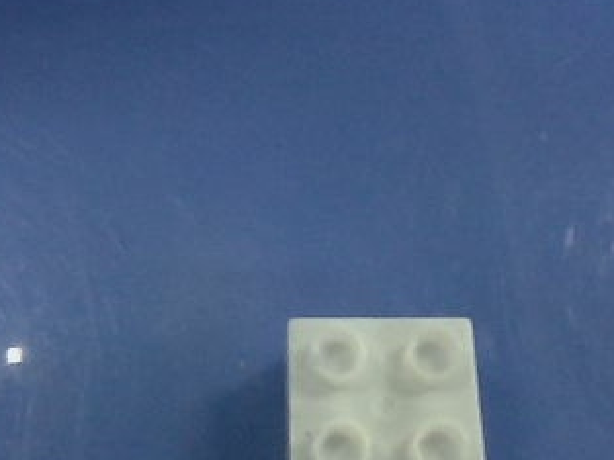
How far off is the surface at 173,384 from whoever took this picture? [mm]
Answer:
Close to 169 millimetres.
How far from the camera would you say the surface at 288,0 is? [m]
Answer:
Roughly 0.212 metres.
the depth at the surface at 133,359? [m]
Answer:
Estimated at 0.171 metres.
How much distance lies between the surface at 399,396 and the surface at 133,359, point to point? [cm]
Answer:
Just about 5.3 centimetres.
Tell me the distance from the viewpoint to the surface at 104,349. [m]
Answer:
0.172 metres.
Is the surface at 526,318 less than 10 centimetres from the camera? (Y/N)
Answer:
N.
